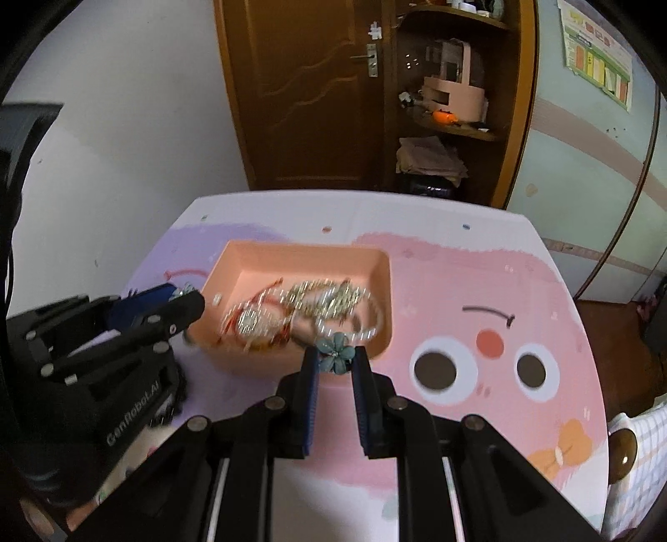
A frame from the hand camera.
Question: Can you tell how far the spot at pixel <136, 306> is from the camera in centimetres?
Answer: 12.0 centimetres.

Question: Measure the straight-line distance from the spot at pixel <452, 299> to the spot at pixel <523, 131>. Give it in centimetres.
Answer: 69.2 centimetres.

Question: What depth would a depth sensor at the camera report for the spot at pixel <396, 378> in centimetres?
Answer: 20.8 centimetres.

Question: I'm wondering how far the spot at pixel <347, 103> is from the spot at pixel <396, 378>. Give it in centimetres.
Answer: 135.6 centimetres.

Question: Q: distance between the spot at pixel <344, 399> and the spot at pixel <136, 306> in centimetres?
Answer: 17.1 centimetres.

